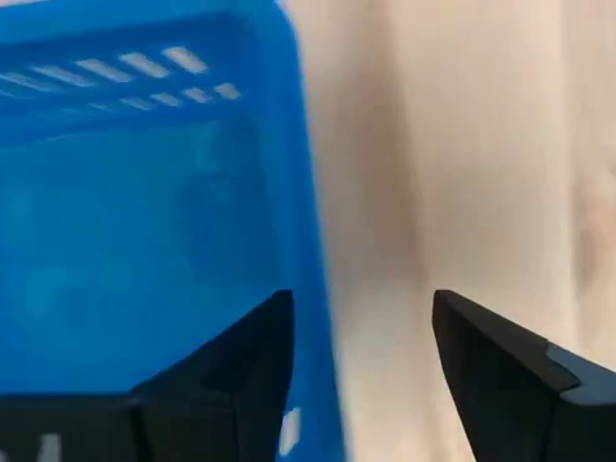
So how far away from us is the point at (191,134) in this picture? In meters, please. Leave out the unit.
0.116
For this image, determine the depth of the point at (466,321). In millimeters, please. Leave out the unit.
84
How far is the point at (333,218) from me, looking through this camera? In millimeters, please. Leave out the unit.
118
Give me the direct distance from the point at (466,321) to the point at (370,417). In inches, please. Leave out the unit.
2.6
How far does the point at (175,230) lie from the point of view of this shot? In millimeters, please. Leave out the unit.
123
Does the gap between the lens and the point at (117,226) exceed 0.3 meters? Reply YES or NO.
NO
